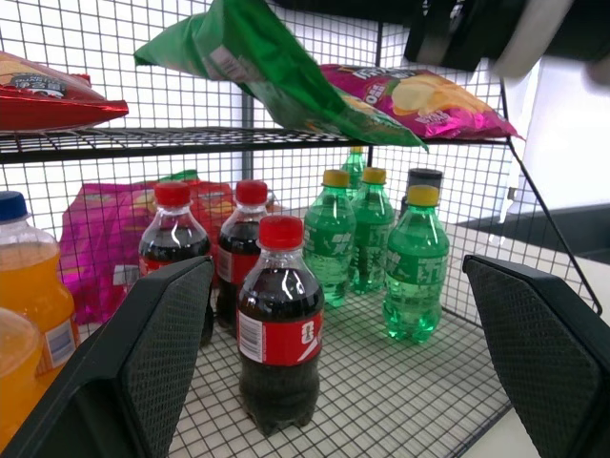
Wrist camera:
From the camera's viewpoint, the farther of the point at <373, 176> and the point at <437, 64> is the point at <373, 176>.
Seen from the camera, the point at <37, 287> lies at a depth of 25.5 cm.
The point at <441, 350> is at a depth of 37.6 cm.
In terms of distance to the camera, between the point at <388, 72> and the point at <547, 383> the larger belongs to the point at <388, 72>.
Looking through the camera, the point at <578, 411> is about 6.2 cm away.
The point at <441, 350> and the point at <388, 72> are 27.6 cm apart.
